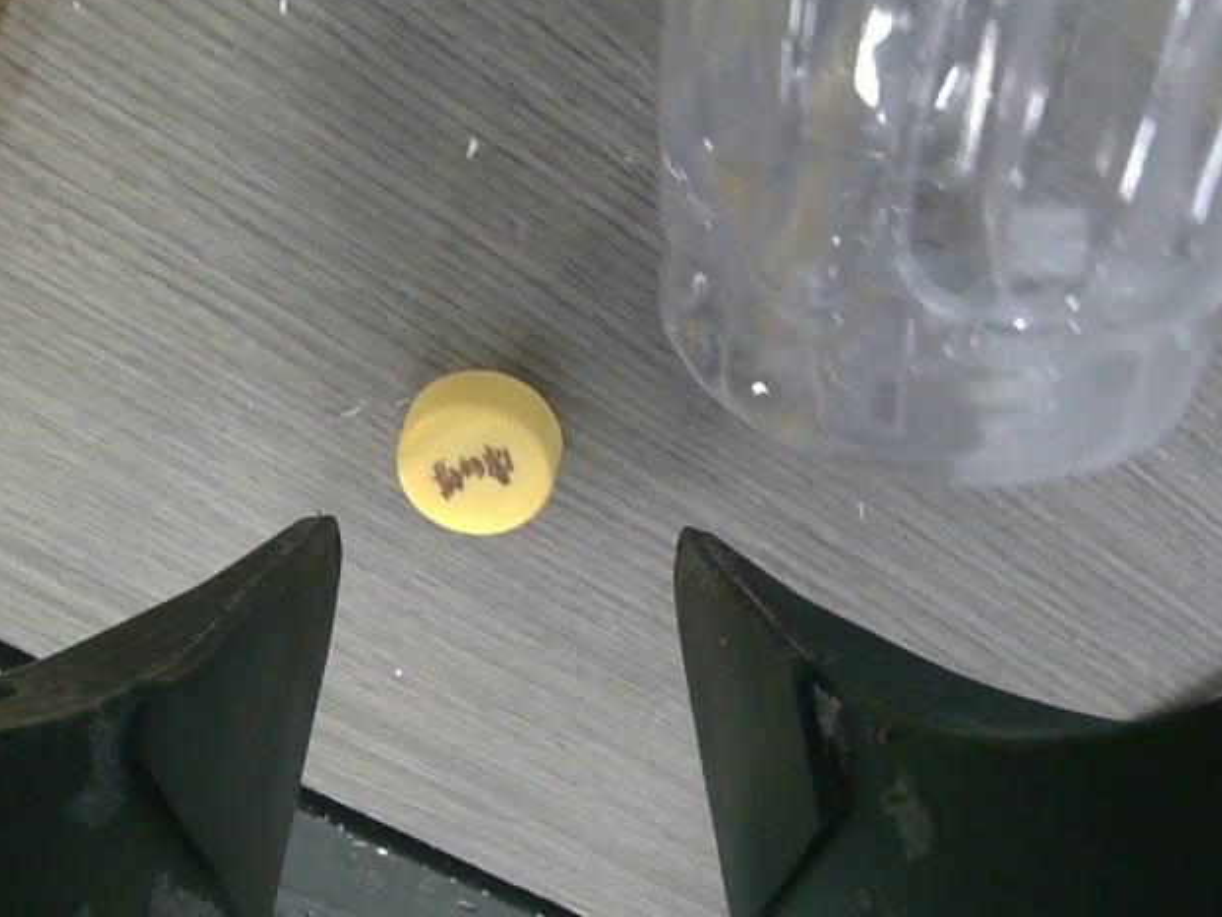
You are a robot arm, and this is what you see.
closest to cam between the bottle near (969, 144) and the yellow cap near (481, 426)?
The bottle.

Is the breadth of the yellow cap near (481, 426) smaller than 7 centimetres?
Yes.

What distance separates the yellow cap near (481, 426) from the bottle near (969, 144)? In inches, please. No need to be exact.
Approximately 4 inches.

